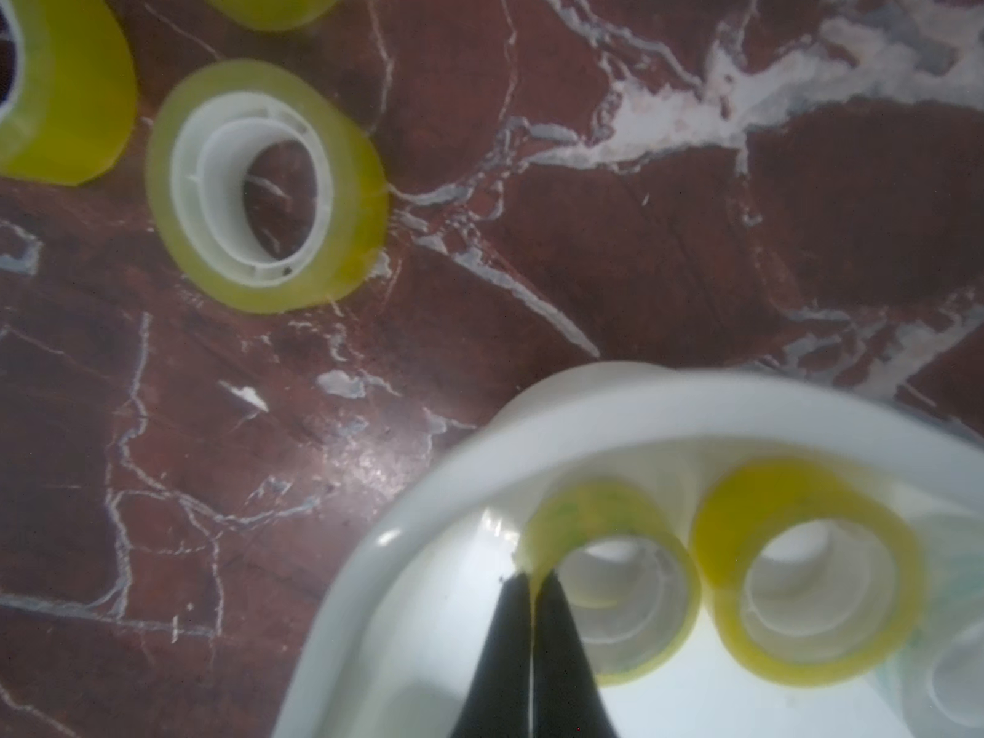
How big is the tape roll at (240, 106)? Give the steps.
Physical span: about 4.7 cm
Edges: (190, 278), (332, 108)
Span in pixels = sqrt((332 - 190)^2 + (278 - 108)^2) = 222 px
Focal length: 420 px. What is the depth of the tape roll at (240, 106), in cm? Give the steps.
Distance from the camera = focal length * physical span / span in pixels = 420 * 4.7 / 222 = 8.9 cm
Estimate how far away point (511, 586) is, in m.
0.09
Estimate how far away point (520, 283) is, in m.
0.11
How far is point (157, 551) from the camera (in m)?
0.12
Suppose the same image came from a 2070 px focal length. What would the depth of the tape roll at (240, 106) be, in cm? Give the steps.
Distance from the camera = focal length * physical span / span in pixels = 2070 * 4.7 / 222 = 43.8 cm
